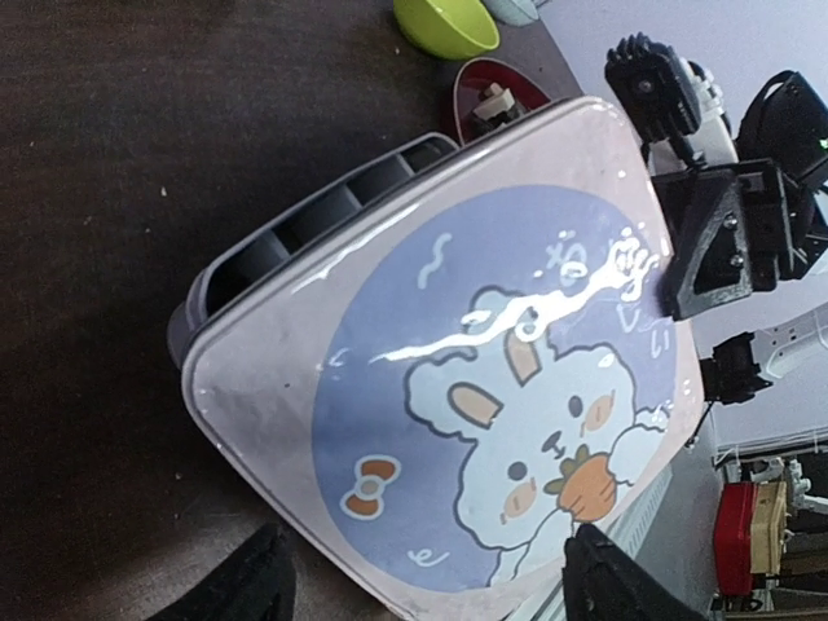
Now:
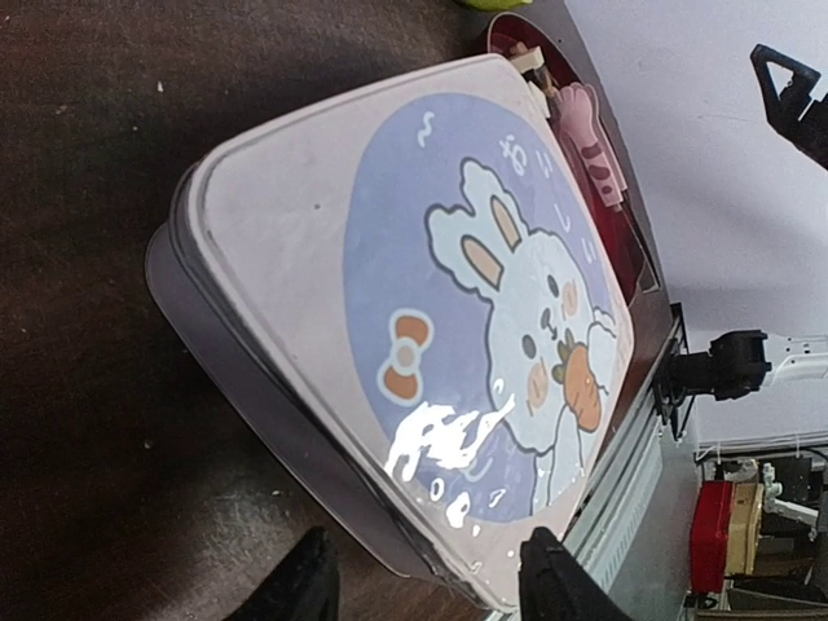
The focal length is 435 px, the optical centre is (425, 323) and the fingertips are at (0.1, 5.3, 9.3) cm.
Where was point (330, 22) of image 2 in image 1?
[304, 105]
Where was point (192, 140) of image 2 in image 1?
[194, 234]
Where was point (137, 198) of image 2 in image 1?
[156, 287]
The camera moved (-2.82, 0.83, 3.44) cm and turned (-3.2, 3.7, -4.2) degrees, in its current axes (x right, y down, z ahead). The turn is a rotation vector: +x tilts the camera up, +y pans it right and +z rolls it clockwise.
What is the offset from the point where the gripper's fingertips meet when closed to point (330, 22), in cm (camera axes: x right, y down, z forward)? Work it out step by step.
Same point in image 1: (304, 105)
Lens distortion: too large to triangulate
Estimated depth ≈ 19.4 cm
Right of the camera ≈ -5.1 cm
Down from the camera ≈ -16.3 cm
From the fingertips = (right, down, depth) − fingertips = (-5.1, -16.3, 19.4) − (0.1, 5.3, 9.3) = (-5.2, -21.6, 10.1) cm
Between the fingers? no
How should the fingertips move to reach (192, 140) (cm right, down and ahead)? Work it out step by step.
Same point in image 1: (194, 234)
Lens distortion: too large to triangulate
Estimated depth ≈ 13.4 cm
Right of the camera ≈ -8.5 cm
Down from the camera ≈ -6.7 cm
From the fingertips = (right, down, depth) − fingertips = (-8.5, -6.7, 13.4) − (0.1, 5.3, 9.3) = (-8.6, -12.0, 4.1) cm
Between the fingers? no
